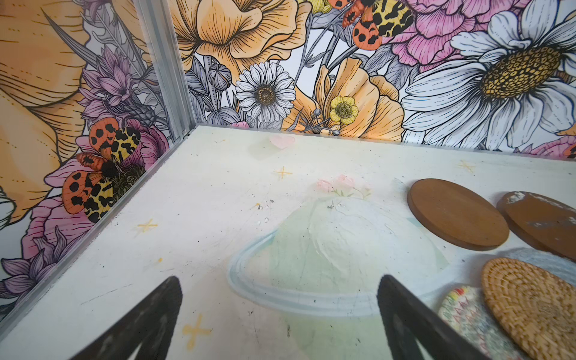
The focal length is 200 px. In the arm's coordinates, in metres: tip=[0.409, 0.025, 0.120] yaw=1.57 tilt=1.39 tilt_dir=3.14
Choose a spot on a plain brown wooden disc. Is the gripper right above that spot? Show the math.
Plain brown wooden disc: pixel (454, 213)
Spot straight below the gripper: below the picture
Error right in the picture ≈ 0.233 m
Error up in the picture ≈ 0.135 m
Picture right, in the arm's axes = (cos(yaw), sin(yaw)) = (cos(1.57), sin(1.57)) = (0.001, 1.000)
Picture up, in the arm's axes = (-sin(yaw), cos(yaw)) = (-1.000, 0.001)
Move = error right × picture right + error up × picture up = 0.233 × (0.001, 1.000) + 0.135 × (-1.000, 0.001) = (-0.135, 0.233) m
Goal = tip + move = (0.409, 0.025) + (-0.135, 0.233) = (0.274, 0.258) m
Length of the move = √((-0.135)² + 0.233²) = 0.269 m
Lined up (within 0.02 m)? 0.269 ≥ 0.02, so no
